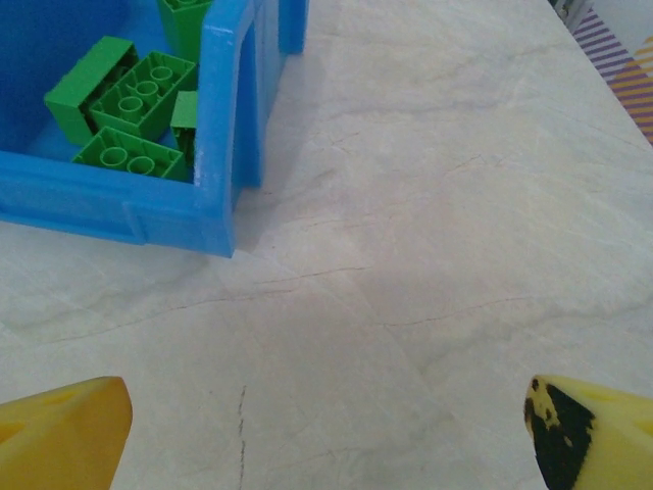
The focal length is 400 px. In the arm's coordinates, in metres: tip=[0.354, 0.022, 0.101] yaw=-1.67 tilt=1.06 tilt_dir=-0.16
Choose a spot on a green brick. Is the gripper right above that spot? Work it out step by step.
Green brick: pixel (112, 56)
Spot straight below the gripper: (305, 449)
Gap right in the image ≈ -0.119 m
Gap up in the image ≈ 0.197 m
Image right, in the arm's axes = (cos(yaw), sin(yaw)) = (cos(-1.67), sin(-1.67)) = (-0.099, -0.995)
Image up, in the arm's axes = (-sin(yaw), cos(yaw)) = (0.995, -0.099)
Move = gap right · image right + gap up · image up = -0.119 · (-0.099, -0.995) + 0.197 · (0.995, -0.099) = (0.208, 0.099) m
Goal = tip + move = (0.354, 0.022) + (0.208, 0.099) = (0.562, 0.121) m
Length of the move = √(0.208² + 0.099²) = 0.230 m
Lined up (within 0.02 m)? 0.230 ≥ 0.02, so no
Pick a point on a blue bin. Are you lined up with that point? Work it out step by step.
Blue bin: pixel (53, 193)
Spot straight below the gripper: (305, 449)
Gap right in the image ≈ -0.108 m
Gap up in the image ≈ 0.086 m
Image right, in the arm's axes = (cos(yaw), sin(yaw)) = (cos(-1.67), sin(-1.67)) = (-0.099, -0.995)
Image up, in the arm's axes = (-sin(yaw), cos(yaw)) = (0.995, -0.099)
Move = gap right · image right + gap up · image up = -0.108 · (-0.099, -0.995) + 0.086 · (0.995, -0.099) = (0.096, 0.099) m
Goal = tip + move = (0.354, 0.022) + (0.096, 0.099) = (0.450, 0.121) m
Length of the move = √(0.096² + 0.099²) = 0.138 m
Lined up (within 0.02 m)? 0.138 ≥ 0.02, so no
